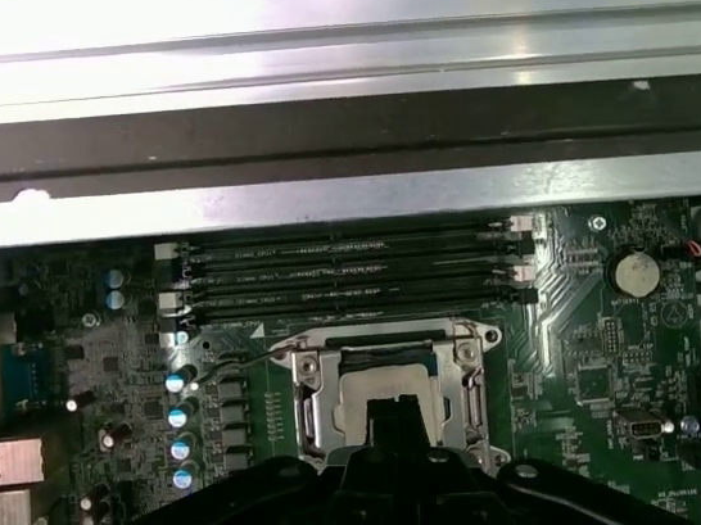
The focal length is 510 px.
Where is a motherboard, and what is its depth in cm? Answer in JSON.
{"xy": [177, 357], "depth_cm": 22.4}
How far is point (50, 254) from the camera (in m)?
0.223
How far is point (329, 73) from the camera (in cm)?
25.4
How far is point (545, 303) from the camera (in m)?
0.228
